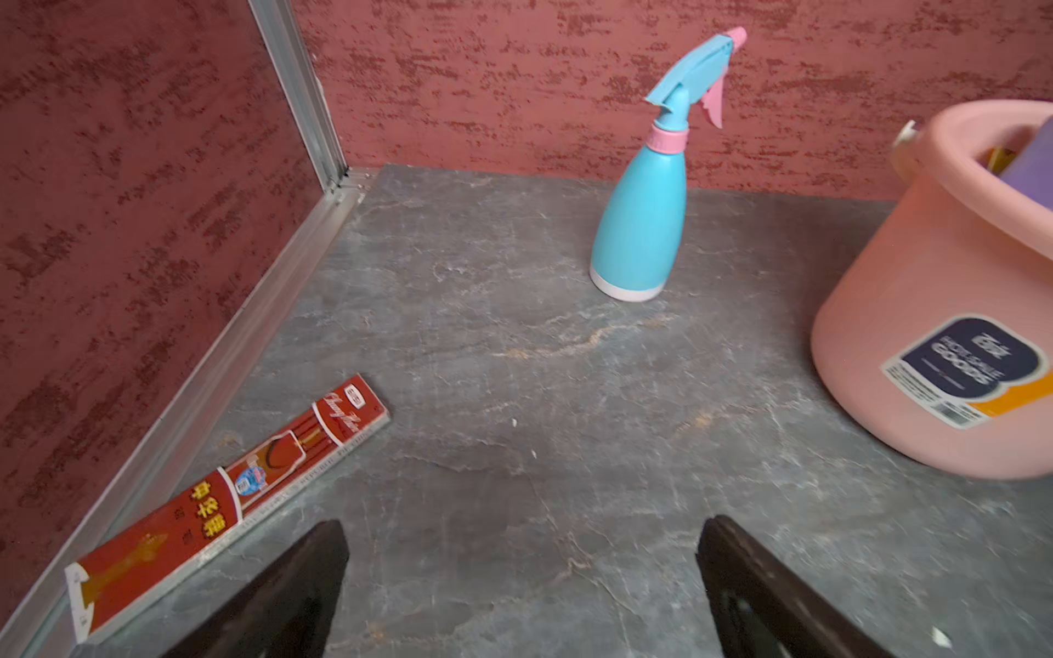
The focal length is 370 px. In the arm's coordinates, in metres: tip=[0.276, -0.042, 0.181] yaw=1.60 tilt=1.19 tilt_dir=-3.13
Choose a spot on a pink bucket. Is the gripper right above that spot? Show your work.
Pink bucket: at (934, 323)
Where the gripper would land: (512, 615)
Offset right in the image ~ 0.258 m
Offset up in the image ~ 0.127 m
Image right, in the arm's axes = (cos(yaw), sin(yaw)) = (cos(1.60), sin(1.60)) = (-0.029, 1.000)
Image up, in the arm's axes = (-sin(yaw), cos(yaw)) = (-1.000, -0.029)
Move = offset right * image right + offset up * image up = 0.258 * (-0.029, 1.000) + 0.127 * (-1.000, -0.029) = (-0.134, 0.254) m
Target = tip + move = (0.276, -0.042) + (-0.134, 0.254) = (0.142, 0.212) m
Distance to move = sqrt((-0.134)**2 + 0.254**2) = 0.287 m
Lined up (within 0.02 m)? 0.287 >= 0.02, so no
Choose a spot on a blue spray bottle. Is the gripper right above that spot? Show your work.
Blue spray bottle: at (641, 225)
Where the gripper would land: (512, 615)
Offset right in the image ~ 0.109 m
Offset up in the image ~ 0.255 m
Image right, in the arm's axes = (cos(yaw), sin(yaw)) = (cos(1.60), sin(1.60)) = (-0.029, 1.000)
Image up, in the arm's axes = (-sin(yaw), cos(yaw)) = (-1.000, -0.029)
Move = offset right * image right + offset up * image up = 0.109 * (-0.029, 1.000) + 0.255 * (-1.000, -0.029) = (-0.258, 0.102) m
Target = tip + move = (0.276, -0.042) + (-0.258, 0.102) = (0.018, 0.060) m
Distance to move = sqrt((-0.258)**2 + 0.102**2) = 0.277 m
Lined up (within 0.02 m)? 0.277 >= 0.02, so no
